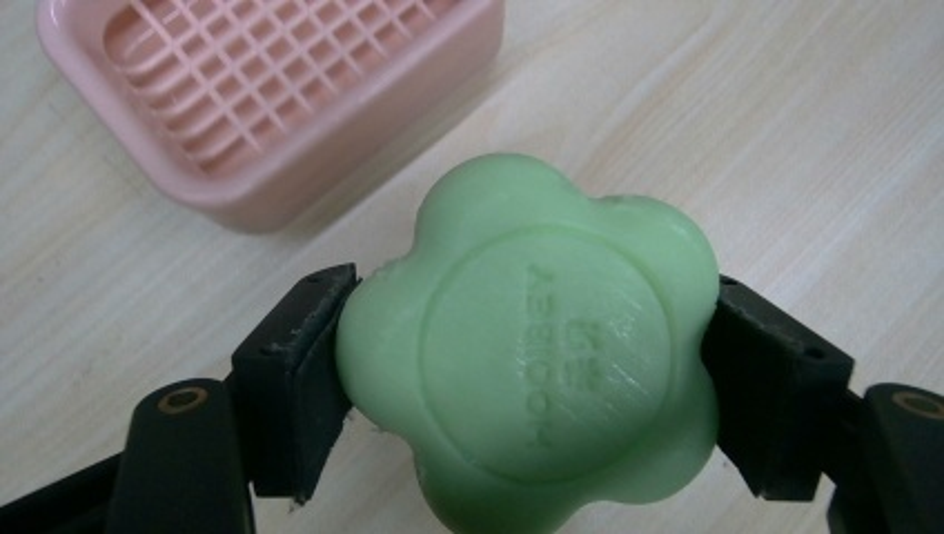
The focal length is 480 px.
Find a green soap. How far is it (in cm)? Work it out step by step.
Position in the image: (519, 334)
Opposite edges: (339, 341), (697, 347)
Apparent size = sqrt((697 - 339)^2 + (347 - 341)^2) = 358 px
Real size: about 5.6 cm
Depth = focal length * real size / apparent size = 480 * 5.6 / 358 = 7.5 cm
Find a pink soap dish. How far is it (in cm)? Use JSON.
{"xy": [250, 94], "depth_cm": 14.8}
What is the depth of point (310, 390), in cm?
7.1
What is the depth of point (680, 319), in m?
0.074
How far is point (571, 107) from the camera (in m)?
0.170
